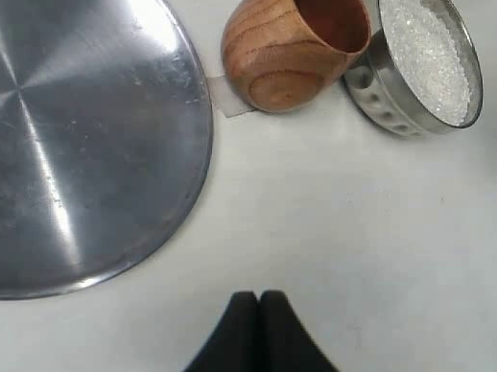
How should I move — left/right, up/down — so the gripper aims at the cup? Tell me briefly. Slide 1.9 centimetres right and 6.2 centimetres up.
The cup: still ahead of the fingertips after they advance 7.8 centimetres in the direction they face? Yep
